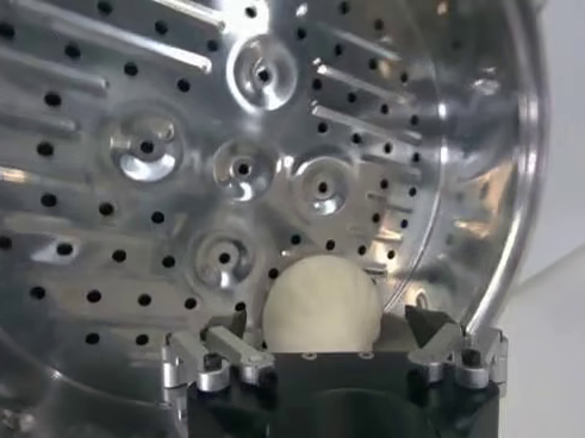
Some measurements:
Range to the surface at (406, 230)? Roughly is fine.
I'd say 27 cm.
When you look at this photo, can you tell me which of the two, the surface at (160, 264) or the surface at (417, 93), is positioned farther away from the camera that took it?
The surface at (417, 93) is deeper.
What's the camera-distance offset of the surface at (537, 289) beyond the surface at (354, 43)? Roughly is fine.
Approximately 30 cm.
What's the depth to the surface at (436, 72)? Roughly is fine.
About 25 cm.
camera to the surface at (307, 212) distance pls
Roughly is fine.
The surface at (307, 212) sits about 24 cm away.
